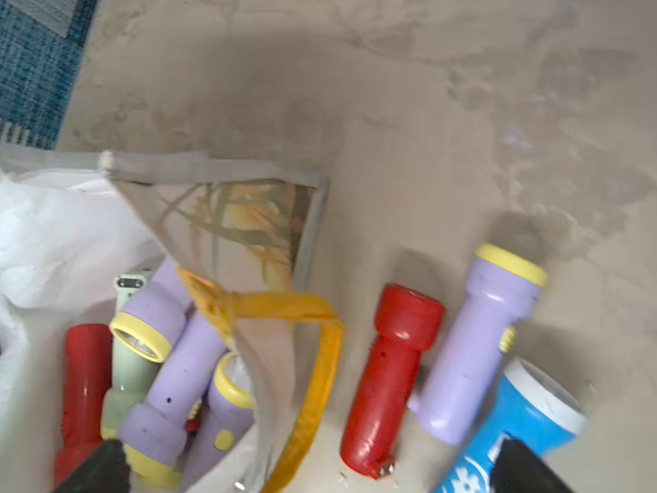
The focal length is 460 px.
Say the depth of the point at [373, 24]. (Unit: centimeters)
Approximately 41.0cm.
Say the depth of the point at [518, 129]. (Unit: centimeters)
Approximately 34.0cm.
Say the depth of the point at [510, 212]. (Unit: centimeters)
Approximately 33.4cm.
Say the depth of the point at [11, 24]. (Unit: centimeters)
Approximately 58.9cm.
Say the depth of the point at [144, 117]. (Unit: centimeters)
Approximately 52.6cm.
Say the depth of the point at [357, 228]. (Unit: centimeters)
Approximately 38.3cm.
